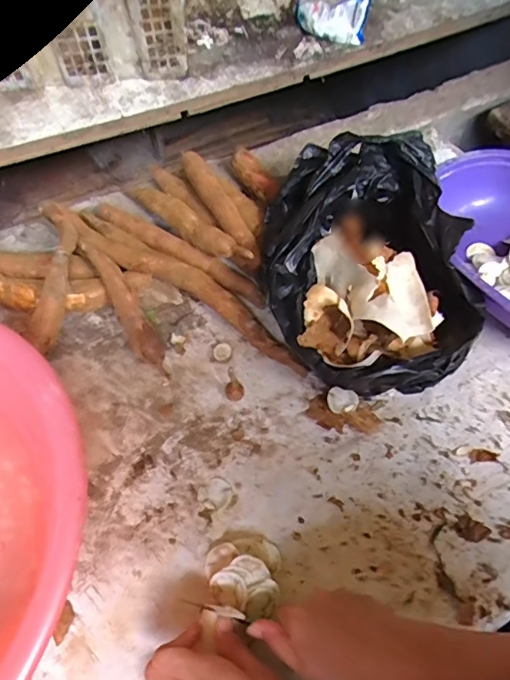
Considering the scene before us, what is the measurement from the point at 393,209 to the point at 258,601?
421 mm

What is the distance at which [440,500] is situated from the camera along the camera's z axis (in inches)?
18.18

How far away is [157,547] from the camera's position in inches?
17.74

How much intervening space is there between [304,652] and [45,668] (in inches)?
8.17

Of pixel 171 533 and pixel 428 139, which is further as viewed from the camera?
pixel 428 139

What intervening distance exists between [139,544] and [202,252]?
0.322m

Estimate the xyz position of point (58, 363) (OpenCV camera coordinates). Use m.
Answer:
(-0.214, 0.025, 0.564)

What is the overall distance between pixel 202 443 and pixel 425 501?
8.39 inches

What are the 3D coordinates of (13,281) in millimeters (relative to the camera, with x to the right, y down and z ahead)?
(-272, -66, 582)

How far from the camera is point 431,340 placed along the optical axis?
20.61 inches

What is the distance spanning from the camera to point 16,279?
0.583 m

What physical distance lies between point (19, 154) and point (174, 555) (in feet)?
1.889

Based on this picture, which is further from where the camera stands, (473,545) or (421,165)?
(421,165)

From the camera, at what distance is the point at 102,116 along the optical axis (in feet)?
2.410

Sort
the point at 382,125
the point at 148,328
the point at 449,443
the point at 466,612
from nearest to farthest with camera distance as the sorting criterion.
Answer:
the point at 466,612
the point at 449,443
the point at 148,328
the point at 382,125

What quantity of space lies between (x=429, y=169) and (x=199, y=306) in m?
0.299

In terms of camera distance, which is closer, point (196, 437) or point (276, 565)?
point (276, 565)

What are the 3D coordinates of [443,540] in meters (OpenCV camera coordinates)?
(0.162, 0.173, 0.444)

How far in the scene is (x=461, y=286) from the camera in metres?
0.524

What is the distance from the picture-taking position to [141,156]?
1516 mm

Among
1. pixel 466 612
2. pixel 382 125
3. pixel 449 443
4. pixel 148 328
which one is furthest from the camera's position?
pixel 382 125

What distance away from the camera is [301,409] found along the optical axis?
0.521 m

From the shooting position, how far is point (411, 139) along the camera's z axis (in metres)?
0.559
